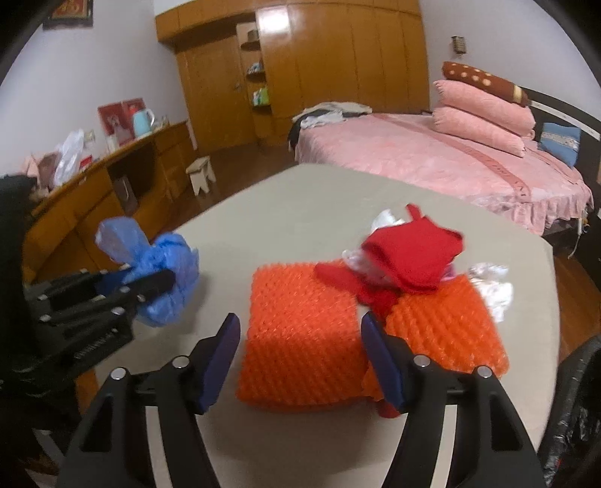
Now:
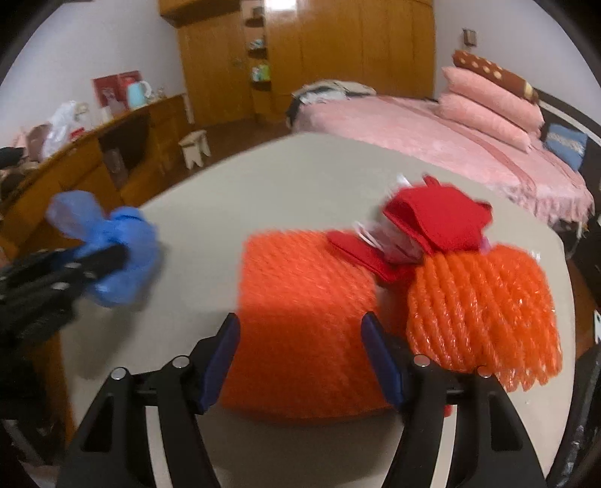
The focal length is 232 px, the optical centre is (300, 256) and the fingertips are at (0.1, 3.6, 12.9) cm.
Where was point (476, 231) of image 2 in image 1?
[443, 263]
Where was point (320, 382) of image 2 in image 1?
[312, 378]
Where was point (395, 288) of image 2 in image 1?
[374, 307]
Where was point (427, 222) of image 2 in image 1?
[398, 259]
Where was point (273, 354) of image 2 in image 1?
[275, 361]
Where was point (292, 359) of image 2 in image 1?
[290, 362]
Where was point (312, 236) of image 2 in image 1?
[307, 267]
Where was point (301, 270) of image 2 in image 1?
[297, 295]
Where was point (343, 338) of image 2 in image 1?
[330, 346]
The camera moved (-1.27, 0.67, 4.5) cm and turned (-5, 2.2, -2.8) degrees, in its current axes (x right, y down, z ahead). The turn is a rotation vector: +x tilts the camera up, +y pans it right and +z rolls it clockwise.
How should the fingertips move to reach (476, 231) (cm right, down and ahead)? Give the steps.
Same point in image 1: (443, 263)
Lens distortion: too large to triangulate
Estimated depth: about 12.3 cm
Right of the camera: about 11.9 cm
Down from the camera: about -1.7 cm
Offset = (right, down, depth) - fingertips = (11.9, -1.7, 12.3) - (0.1, 3.6, 12.9) = (11.8, -5.3, -0.6) cm
Is that point where the fingertips would close? no
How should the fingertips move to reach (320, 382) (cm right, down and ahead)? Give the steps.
Same point in image 1: (312, 378)
Lens distortion: too large to triangulate
Estimated depth: about 11.1 cm
Right of the camera: about 1.1 cm
Down from the camera: about 6.8 cm
Offset = (right, down, depth) - fingertips = (1.1, 6.8, 11.1) - (0.1, 3.6, 12.9) = (1.0, 3.2, -1.8) cm
Is that point where the fingertips would close? no
